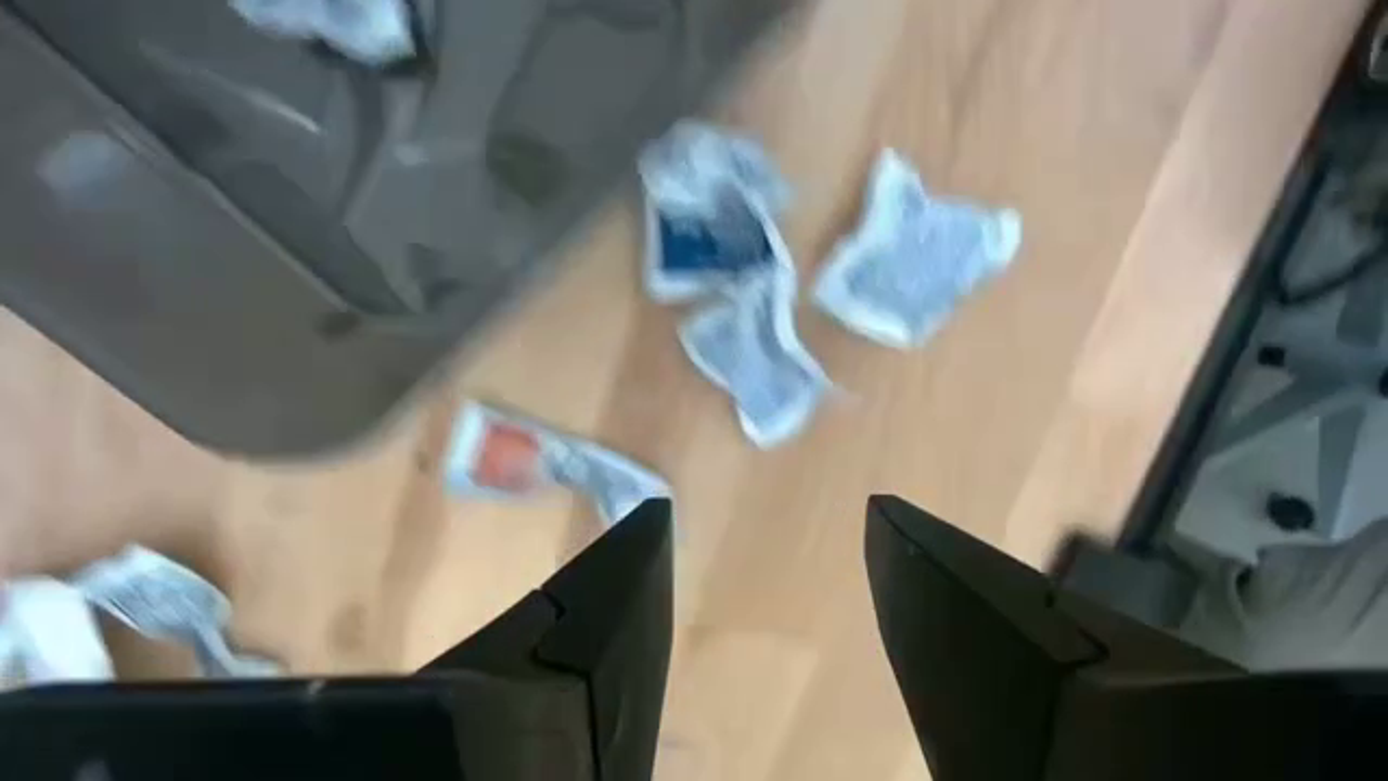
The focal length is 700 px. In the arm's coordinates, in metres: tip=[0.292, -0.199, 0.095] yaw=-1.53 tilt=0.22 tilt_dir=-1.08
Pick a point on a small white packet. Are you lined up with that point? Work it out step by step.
Small white packet: at (933, 246)
Spot straight below the gripper: (668, 379)
Gap right in the image ≈ 0.076 m
Gap up in the image ≈ 0.037 m
Image right, in the arm's axes = (cos(yaw), sin(yaw)) = (cos(-1.53), sin(-1.53)) = (0.041, -0.999)
Image up, in the arm's axes = (-sin(yaw), cos(yaw)) = (0.999, 0.041)
Move = gap right × image right + gap up × image up = 0.076 × (0.041, -0.999) + 0.037 × (0.999, 0.041) = (0.040, -0.074) m
Goal = tip + move = (0.292, -0.199) + (0.040, -0.074) = (0.332, -0.273) m
Length of the move = √(0.040² + (-0.074)²) = 0.084 m
Lined up (within 0.02 m)? 0.084 ≥ 0.02, so no
